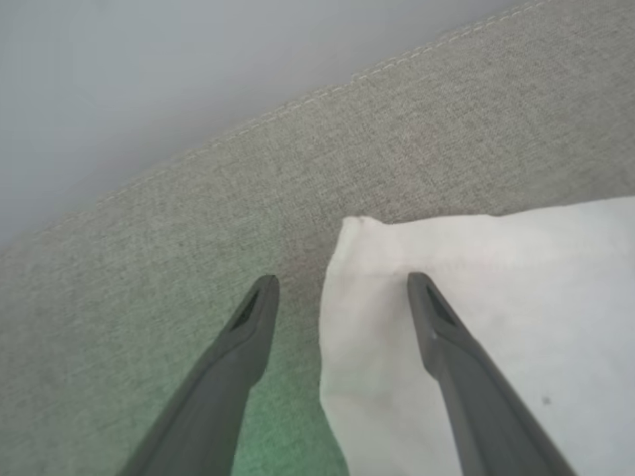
Find the distance between pixel 394,230 and the camera. Measure in cm. Round it. Spell it out.
Eleven centimetres
Which is the closer of the two, pixel 561,121 or pixel 622,317?
Pixel 622,317
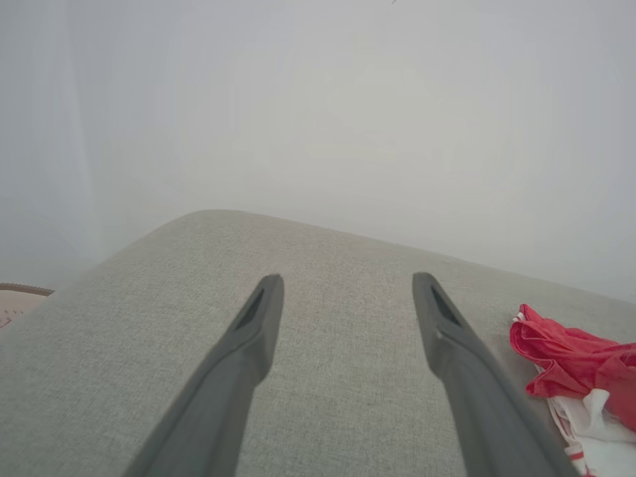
Find the distance between pixel 313,455 and the camera. Measure in cm. Round it. Spell it out.
Twenty centimetres
Which is the closer of the two, pixel 383,66 or pixel 154,397?
Pixel 154,397
